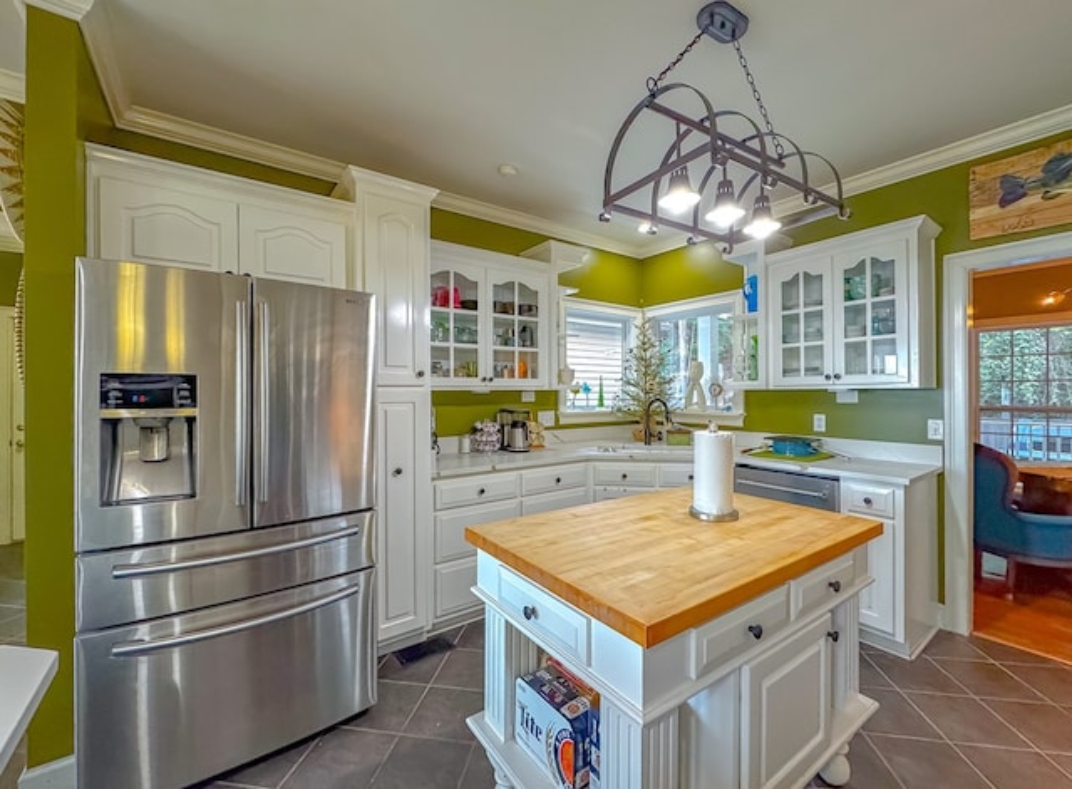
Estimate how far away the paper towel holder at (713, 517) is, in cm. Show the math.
Edge pixels: (688, 512), (739, 516)
True size ≈ 17.3 cm
Size in the image = sqrt((739 - 688)^2 + (516 - 512)^2) = 51 px
Focal length ≈ 480 px
Distance from the camera = focal length * true size / size in the image = 480 * 17.3 / 51 = 162.8 cm
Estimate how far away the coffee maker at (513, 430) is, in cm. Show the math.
Edge pixels: (514, 409), (514, 452)
True size ≈ 31.5 cm
Size in the image = 452 - 409 = 43 px
Distance from the camera = focal length * true size / size in the image = 480 * 31.5 / 43 = 351.6 cm
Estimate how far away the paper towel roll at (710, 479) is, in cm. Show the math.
Edge pixels: (713, 428), (713, 521)
True size ≈ 31.7 cm
Size in the image = 521 - 428 = 93 px
Distance from the camera = focal length * true size / size in the image = 480 * 31.7 / 93 = 163.6 cm
